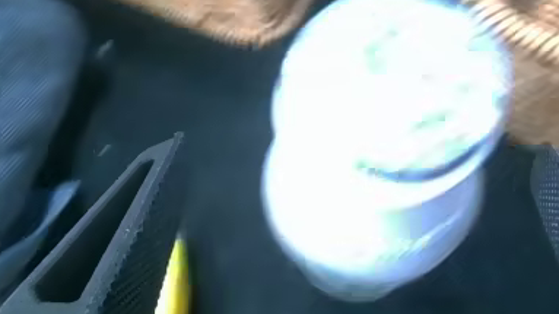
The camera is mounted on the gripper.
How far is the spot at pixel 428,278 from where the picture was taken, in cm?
18.8 cm.
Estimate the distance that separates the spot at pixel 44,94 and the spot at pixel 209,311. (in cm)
11.3 cm.
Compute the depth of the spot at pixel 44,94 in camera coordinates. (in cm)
20.8 cm.
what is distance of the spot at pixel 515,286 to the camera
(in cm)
18.2 cm.
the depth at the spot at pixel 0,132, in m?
0.195 m.
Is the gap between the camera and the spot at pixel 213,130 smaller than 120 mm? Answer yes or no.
No.
